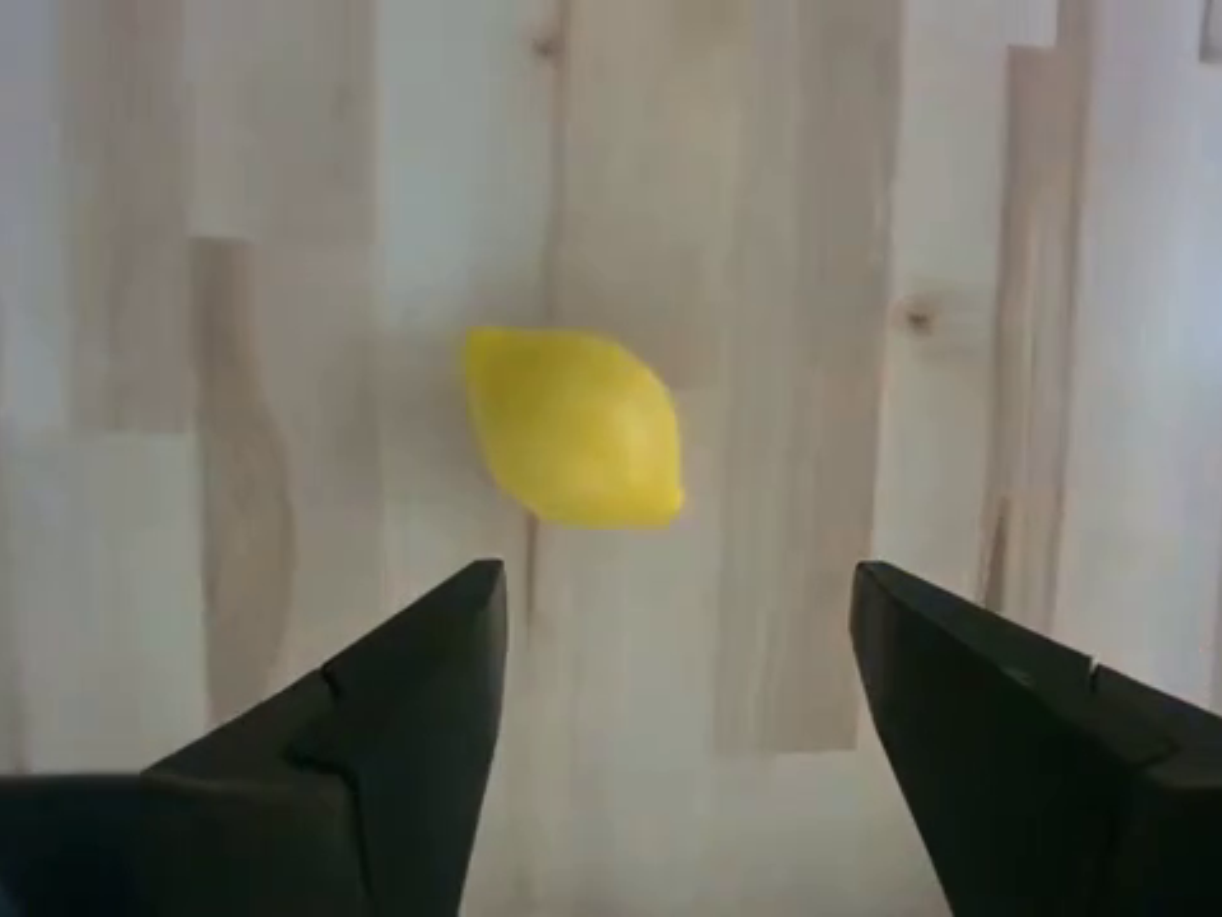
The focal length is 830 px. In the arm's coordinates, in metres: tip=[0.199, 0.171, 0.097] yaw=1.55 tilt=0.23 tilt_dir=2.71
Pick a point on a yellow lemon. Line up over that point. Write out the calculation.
Yellow lemon: pixel (568, 398)
Going straight down, the gripper lands at: (639, 490)
Offset right in the image ≈ -0.015 m
Offset up in the image ≈ 0.020 m
Image right, in the arm's axes = (cos(yaw), sin(yaw)) = (cos(1.55), sin(1.55)) = (0.021, 1.000)
Image up, in the arm's axes = (-sin(yaw), cos(yaw)) = (-1.000, 0.021)
Move = offset right × image right + offset up × image up = -0.015 × (0.021, 1.000) + 0.020 × (-1.000, 0.021) = (-0.020, -0.015) m
Target = tip + move = (0.199, 0.171) + (-0.020, -0.015) = (0.179, 0.156) m
Length of the move = √((-0.020)² + (-0.015)²) = 0.025 m
Lined up before moving (within 0.02 m)? 0.025 ≥ 0.02, so no
